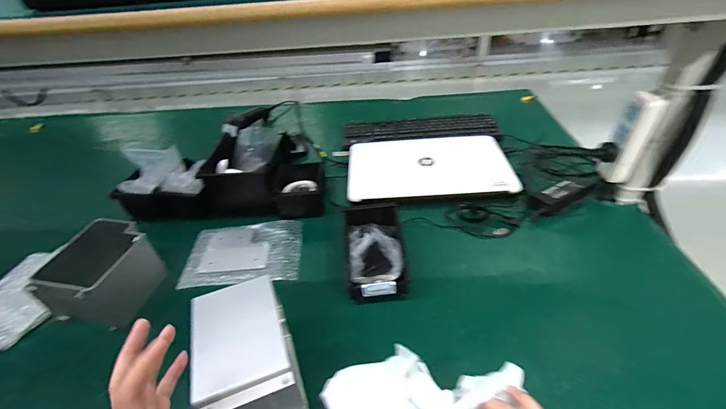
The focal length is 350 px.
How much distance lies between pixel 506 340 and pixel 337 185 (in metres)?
0.512

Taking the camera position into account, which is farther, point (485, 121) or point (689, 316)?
point (485, 121)

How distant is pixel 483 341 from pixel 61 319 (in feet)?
2.245

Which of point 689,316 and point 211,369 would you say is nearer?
point 211,369

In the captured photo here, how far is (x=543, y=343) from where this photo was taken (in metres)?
0.533

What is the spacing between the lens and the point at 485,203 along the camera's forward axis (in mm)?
754

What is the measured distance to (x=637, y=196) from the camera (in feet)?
2.329

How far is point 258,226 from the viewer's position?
2.455ft

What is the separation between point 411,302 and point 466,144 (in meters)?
0.490

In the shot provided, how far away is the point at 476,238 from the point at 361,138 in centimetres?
45.9

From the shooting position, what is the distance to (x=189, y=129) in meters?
1.080

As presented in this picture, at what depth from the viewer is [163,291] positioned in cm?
64.3

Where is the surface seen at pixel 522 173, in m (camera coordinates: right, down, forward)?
(0.379, -0.073, 0.826)

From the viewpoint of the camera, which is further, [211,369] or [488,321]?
[488,321]

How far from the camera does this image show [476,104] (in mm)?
1165

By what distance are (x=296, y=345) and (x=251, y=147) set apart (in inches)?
18.65

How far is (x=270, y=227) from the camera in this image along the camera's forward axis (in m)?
0.741

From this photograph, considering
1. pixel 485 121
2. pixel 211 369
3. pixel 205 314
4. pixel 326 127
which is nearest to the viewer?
pixel 211 369

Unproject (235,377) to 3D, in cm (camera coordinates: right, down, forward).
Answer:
(-14.0, 18.9, 38.0)

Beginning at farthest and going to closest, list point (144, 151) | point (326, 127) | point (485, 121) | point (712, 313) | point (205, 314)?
point (326, 127) → point (485, 121) → point (144, 151) → point (712, 313) → point (205, 314)

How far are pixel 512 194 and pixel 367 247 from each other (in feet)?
1.203

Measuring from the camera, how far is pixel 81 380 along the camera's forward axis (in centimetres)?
51.1

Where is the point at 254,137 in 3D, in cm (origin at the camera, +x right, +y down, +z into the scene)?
(-25.6, -15.8, 81.9)
